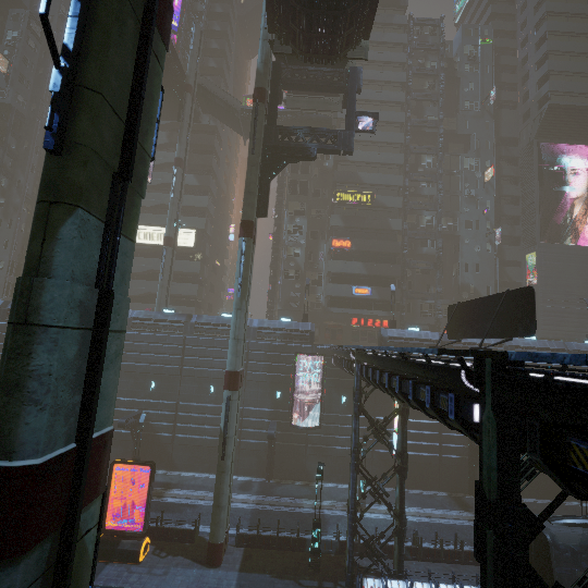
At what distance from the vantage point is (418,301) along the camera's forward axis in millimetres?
45986

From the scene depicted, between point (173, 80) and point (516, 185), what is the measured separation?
48.3 meters

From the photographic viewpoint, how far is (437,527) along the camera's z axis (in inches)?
969

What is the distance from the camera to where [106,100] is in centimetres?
550

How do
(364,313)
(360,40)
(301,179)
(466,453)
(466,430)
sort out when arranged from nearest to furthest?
(466,430), (360,40), (466,453), (364,313), (301,179)

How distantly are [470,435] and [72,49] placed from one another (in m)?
9.87

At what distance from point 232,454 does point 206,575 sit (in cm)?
566

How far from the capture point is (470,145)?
49.4 m

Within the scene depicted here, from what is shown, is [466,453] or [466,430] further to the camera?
[466,453]

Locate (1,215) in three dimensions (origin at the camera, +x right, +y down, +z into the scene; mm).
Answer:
(-41281, -11202, 49248)

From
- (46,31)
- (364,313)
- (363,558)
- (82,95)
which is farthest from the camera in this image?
(364,313)

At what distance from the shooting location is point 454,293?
1889 inches

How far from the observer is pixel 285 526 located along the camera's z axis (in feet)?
76.4

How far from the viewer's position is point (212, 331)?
33.3 meters

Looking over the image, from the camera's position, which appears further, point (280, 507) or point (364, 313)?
point (364, 313)

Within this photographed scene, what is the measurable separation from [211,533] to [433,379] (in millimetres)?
16693

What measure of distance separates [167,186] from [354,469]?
43.7m

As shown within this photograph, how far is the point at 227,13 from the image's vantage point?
50951mm

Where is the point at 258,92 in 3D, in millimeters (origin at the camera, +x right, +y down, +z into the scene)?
(-2280, -13074, 22389)

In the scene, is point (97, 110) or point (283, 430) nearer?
point (97, 110)

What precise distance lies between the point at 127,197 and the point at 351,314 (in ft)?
131

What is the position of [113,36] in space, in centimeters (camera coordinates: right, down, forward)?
(-290, -415, 557)

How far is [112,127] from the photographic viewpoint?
5.74 meters
